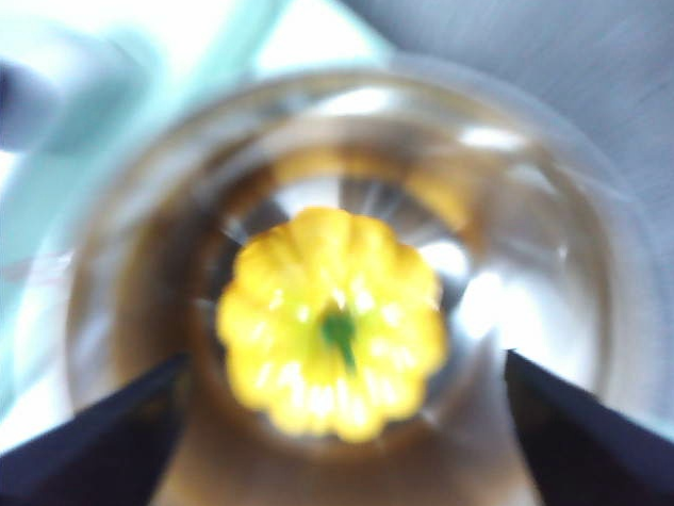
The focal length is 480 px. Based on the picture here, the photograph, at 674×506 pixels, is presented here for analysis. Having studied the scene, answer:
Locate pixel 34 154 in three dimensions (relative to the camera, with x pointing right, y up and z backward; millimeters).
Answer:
(-92, 30, -149)

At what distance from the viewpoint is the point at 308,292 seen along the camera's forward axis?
5.93 inches

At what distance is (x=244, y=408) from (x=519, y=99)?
0.20m

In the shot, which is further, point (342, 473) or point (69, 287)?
point (342, 473)

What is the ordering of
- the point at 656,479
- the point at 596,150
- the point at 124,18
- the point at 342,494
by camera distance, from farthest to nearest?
1. the point at 596,150
2. the point at 342,494
3. the point at 124,18
4. the point at 656,479

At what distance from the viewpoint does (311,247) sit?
5.97 inches

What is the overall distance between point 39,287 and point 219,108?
8.8 cm

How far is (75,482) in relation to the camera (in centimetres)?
7.9

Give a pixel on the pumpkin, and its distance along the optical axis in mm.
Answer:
(332, 337), 154 mm

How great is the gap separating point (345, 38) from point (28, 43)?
122mm

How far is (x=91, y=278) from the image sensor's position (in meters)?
0.16

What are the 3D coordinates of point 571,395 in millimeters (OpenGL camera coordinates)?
(46, -28, -94)

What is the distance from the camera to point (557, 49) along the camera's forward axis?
243 millimetres

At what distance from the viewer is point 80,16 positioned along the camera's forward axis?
0.486 ft

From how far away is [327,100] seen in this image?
0.570 ft

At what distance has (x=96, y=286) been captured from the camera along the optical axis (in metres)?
0.16

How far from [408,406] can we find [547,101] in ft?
0.58

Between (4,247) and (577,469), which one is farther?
(4,247)
